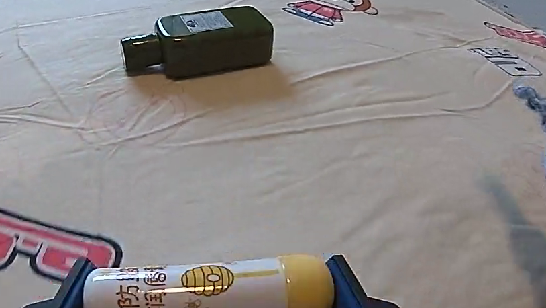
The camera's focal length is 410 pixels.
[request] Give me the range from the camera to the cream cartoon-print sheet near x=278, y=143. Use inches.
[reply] 9.0 inches
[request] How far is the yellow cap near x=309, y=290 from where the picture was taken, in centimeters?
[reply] 9.8 centimeters
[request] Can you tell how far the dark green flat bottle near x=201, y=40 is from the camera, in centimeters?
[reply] 26.7 centimeters
